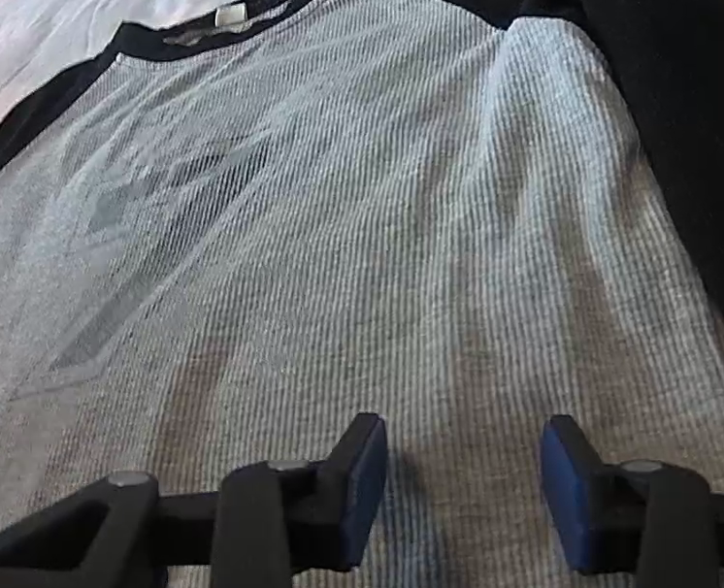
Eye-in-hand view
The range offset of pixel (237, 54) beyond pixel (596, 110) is fifteen centimetres.
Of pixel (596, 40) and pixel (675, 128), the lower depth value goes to pixel (675, 128).
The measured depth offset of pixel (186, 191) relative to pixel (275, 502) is twenty centimetres.
